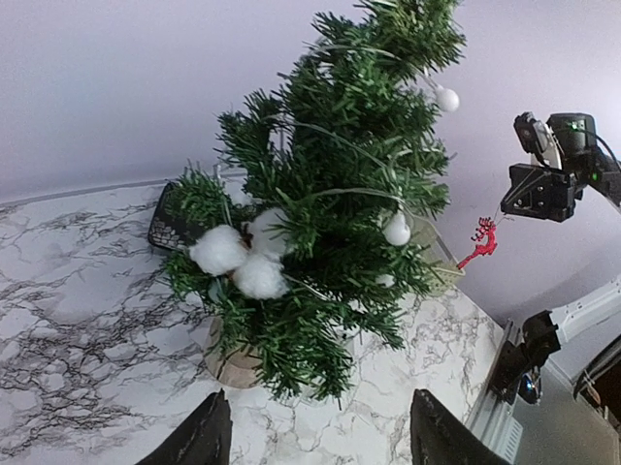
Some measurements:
Direction to move the gripper sideways, away from the red reindeer: left.
Camera depth of the red reindeer relative to the white cotton ball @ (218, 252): farther.
from the camera's view, the white cotton ball is, relative to the red reindeer, on the left.
